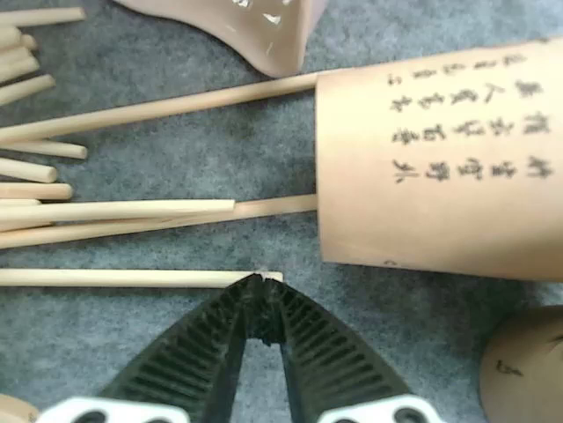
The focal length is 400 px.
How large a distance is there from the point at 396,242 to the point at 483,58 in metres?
0.046

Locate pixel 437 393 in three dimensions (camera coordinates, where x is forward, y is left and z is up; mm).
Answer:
(131, -52, -61)

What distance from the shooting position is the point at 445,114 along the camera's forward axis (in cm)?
8.6

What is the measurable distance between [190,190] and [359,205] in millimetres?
70

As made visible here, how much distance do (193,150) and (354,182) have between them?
0.237ft

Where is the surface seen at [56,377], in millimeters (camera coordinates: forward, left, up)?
(131, 72, -56)

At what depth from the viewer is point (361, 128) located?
9.0 cm

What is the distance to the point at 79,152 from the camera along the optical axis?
0.458 feet

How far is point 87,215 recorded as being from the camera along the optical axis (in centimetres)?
13.0

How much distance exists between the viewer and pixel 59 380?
0.131 m

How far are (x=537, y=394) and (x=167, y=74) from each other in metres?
0.153

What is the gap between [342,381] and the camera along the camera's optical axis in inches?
3.33

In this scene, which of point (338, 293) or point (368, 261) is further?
point (338, 293)

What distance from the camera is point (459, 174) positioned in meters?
0.084

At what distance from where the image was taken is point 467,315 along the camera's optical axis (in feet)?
0.445

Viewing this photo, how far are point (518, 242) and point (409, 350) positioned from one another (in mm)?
63

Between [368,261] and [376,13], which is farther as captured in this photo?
[376,13]

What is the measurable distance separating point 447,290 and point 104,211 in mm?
117

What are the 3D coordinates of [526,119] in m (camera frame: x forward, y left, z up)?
(0.082, -0.051, 0.018)

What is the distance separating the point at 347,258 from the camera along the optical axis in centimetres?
10.3
